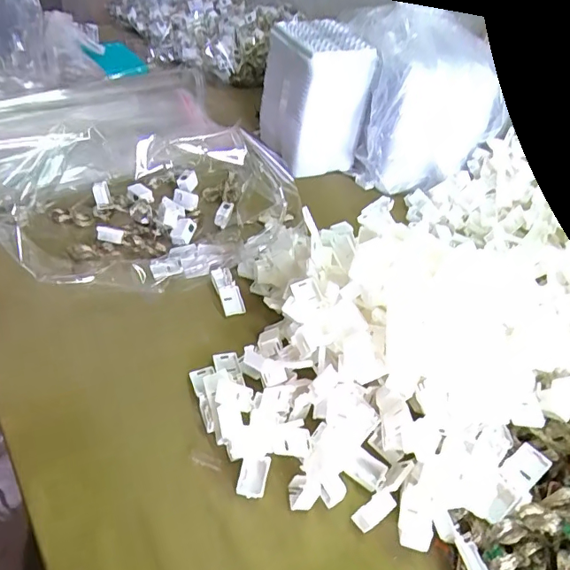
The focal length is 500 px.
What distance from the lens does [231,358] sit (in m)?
0.410

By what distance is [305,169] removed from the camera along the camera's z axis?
67.0 cm

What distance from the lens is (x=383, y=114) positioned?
591mm

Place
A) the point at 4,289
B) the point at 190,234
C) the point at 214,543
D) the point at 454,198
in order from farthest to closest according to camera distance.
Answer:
the point at 454,198
the point at 190,234
the point at 4,289
the point at 214,543

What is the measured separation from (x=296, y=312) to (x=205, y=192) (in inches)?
10.74

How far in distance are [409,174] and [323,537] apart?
0.471 m

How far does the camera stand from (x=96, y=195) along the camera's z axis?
53.8cm

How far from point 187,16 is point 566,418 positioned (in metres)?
0.882

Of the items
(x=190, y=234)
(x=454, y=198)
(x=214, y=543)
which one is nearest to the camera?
(x=214, y=543)

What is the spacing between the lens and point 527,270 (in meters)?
0.506

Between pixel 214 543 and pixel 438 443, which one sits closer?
pixel 214 543

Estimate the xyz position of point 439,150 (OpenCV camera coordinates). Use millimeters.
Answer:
(196, -171, 638)

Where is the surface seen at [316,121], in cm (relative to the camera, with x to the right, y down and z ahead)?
(4.0, -20.5, 63.1)

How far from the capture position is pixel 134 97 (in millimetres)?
720

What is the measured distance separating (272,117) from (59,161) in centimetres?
28.1

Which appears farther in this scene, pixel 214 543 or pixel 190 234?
pixel 190 234

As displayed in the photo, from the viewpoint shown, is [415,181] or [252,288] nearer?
[252,288]

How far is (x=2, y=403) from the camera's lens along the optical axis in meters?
0.352

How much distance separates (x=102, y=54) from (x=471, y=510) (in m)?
0.882

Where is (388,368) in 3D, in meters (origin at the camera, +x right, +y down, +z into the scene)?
(0.073, 0.059, 0.354)

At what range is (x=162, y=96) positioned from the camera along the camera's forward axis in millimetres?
751

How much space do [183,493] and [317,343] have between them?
13.1 cm

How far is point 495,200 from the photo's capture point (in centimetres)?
60.5
